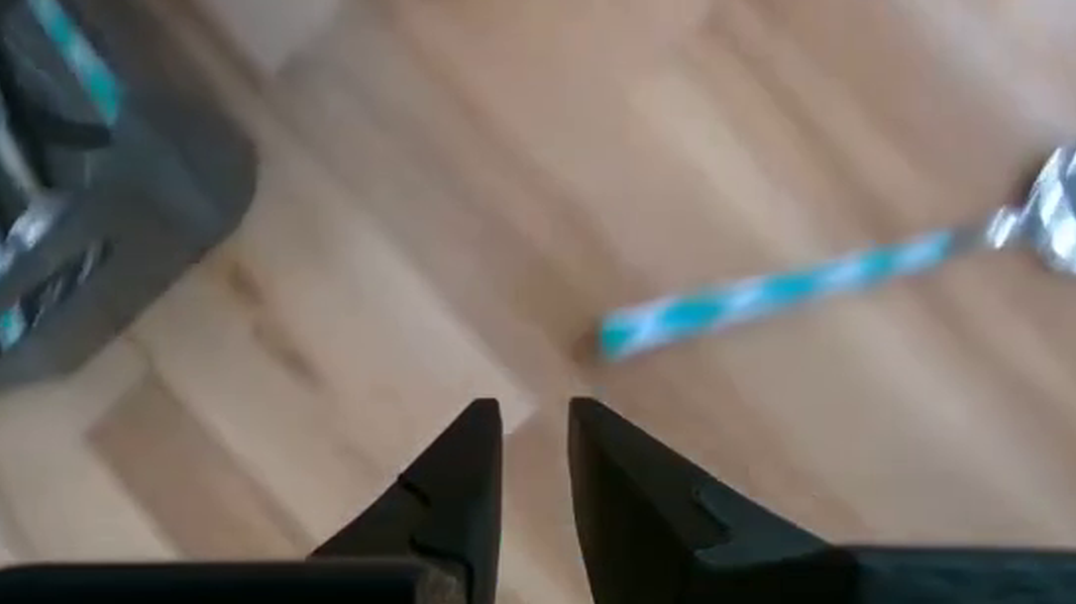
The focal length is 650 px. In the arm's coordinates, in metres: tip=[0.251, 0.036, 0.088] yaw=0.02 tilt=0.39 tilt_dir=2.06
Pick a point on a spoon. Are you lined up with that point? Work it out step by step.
Spoon: at (1051, 226)
Where the gripper would land: (566, 372)
Error right in the picture ~ 0.135 m
Error up in the picture ~ 0.044 m
Picture right, in the arm's axes = (cos(yaw), sin(yaw)) = (cos(0.02), sin(0.02)) = (1.000, 0.020)
Picture up, in the arm's axes = (-sin(yaw), cos(yaw)) = (-0.020, 1.000)
Move = error right * picture right + error up * picture up = 0.135 * (1.000, 0.020) + 0.044 * (-0.020, 1.000) = (0.134, 0.047) m
New position = tip + move = (0.251, 0.036) + (0.134, 0.047) = (0.385, 0.083) m
Length of the move = sqrt(0.134**2 + 0.047**2) = 0.142 m
Lined up (within 0.02 m)? 0.142 >= 0.02, so no
